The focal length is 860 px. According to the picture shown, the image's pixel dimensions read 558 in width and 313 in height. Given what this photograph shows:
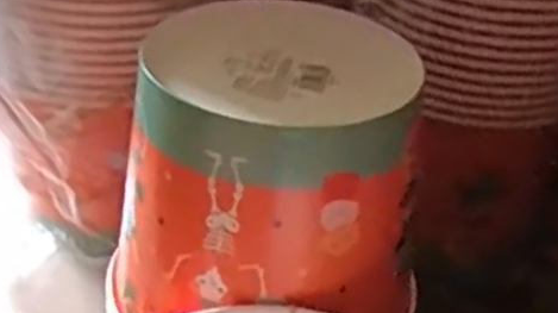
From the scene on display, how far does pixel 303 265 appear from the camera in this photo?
0.375 meters

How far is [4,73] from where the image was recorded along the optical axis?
51.1cm

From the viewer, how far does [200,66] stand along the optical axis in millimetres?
404

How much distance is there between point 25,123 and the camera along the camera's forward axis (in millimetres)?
520

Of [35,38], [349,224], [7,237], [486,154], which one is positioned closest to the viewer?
[349,224]

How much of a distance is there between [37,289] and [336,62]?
0.929 feet

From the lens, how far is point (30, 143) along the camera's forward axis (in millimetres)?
544

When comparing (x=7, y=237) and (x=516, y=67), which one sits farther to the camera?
(x=7, y=237)

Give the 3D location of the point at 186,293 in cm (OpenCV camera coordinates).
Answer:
(-4.2, 6.2, 38.9)

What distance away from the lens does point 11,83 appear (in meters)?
0.509

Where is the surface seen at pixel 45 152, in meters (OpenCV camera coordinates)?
(-0.147, -0.002, 0.543)

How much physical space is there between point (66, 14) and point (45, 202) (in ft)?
0.502

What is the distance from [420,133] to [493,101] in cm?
7.0

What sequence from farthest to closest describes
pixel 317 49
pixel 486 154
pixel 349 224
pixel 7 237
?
pixel 7 237 → pixel 486 154 → pixel 317 49 → pixel 349 224

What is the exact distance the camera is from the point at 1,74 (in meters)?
0.512

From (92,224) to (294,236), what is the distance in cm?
25.1

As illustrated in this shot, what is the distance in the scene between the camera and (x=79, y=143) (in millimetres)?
527

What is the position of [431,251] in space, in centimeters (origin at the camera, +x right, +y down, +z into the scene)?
(10.7, 6.7, 60.1)

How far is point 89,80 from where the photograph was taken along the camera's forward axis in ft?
1.622

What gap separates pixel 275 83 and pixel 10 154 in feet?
0.791

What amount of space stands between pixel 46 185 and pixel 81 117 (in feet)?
0.262

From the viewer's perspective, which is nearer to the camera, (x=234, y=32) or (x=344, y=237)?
(x=344, y=237)

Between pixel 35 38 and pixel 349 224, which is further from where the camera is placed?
pixel 35 38
